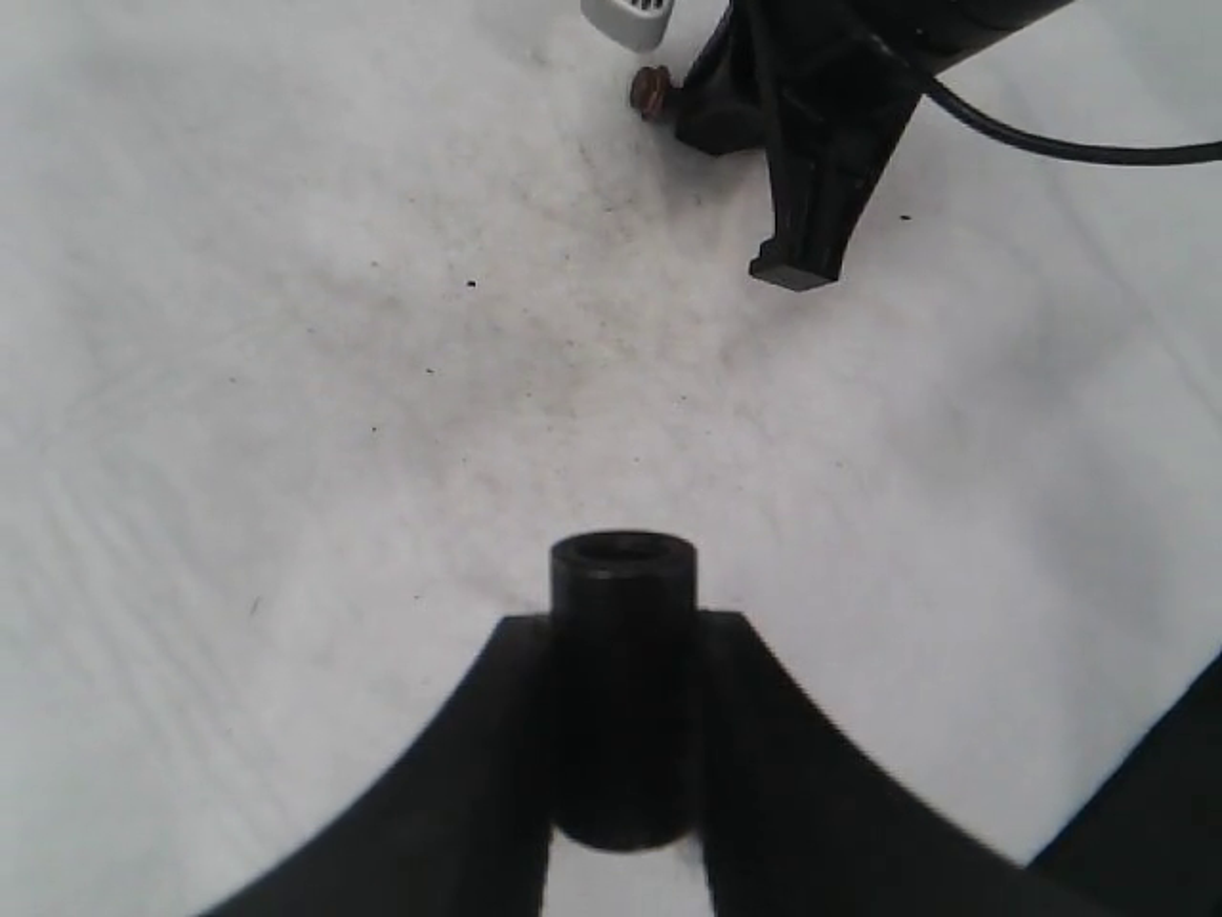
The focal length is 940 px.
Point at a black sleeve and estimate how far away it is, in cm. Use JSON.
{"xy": [625, 709], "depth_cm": 10.5}
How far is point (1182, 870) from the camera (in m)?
0.333
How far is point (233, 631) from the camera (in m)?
0.278
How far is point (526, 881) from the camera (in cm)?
8.8
